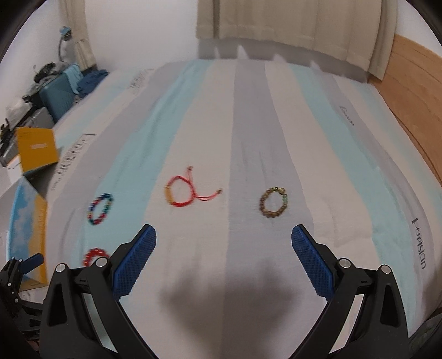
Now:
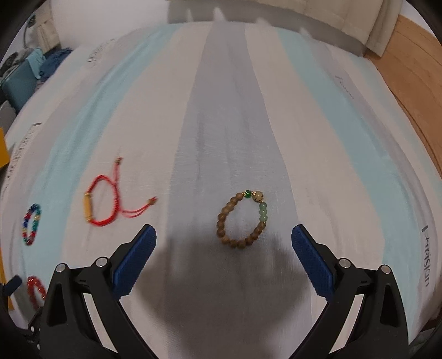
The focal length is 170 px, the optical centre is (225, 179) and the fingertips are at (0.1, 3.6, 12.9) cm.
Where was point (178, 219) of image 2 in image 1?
[235, 202]
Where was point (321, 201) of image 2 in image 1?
[322, 198]
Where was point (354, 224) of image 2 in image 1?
[347, 214]
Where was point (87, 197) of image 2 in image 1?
[167, 189]
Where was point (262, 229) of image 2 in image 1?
[285, 208]
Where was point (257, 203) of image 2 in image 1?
[281, 195]
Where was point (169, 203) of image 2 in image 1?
[230, 193]
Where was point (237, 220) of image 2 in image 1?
[270, 202]
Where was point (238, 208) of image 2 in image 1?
[270, 197]
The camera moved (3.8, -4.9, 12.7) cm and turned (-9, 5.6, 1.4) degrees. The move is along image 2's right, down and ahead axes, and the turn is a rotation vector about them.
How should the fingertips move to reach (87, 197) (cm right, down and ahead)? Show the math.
Same point in image 1: (167, 189)
Lens distortion: too large to triangulate
Depth ≈ 16.1 cm
Right of the camera ≈ -17.4 cm
Down from the camera ≈ 2.2 cm
From the fingertips = (right, down, depth) − fingertips = (-17.4, 2.2, 16.1) − (0.1, 3.6, 12.9) = (-17.5, -1.4, 3.2) cm
Between the fingers? no
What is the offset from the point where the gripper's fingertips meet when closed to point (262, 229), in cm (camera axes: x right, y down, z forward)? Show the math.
Same point in image 1: (285, 208)
Lens distortion: small
Corrected for the turn = (285, 208) rotated by (9, -5.6, -1.4) degrees = (267, 179)
Shift in y = 179 − 229 = -50 px
Pixels from centre = 179 − 179 = 0 px
Depth = (focal length × move down − pixels from centre × move ahead) / shift = (170 × (-4.9) − 0 × 12.7) / (-50) = (-833 − 0) / (-50) = -833 / (-50) = 16.7 cm
Right of the camera ≈ 3.8 cm
Down from the camera ≈ 5.1 cm
From the fingertips = (right, down, depth) − fingertips = (3.8, 5.1, 16.7) − (0.1, 3.6, 12.9) = (3.7, 1.5, 3.8) cm
Between the fingers? no
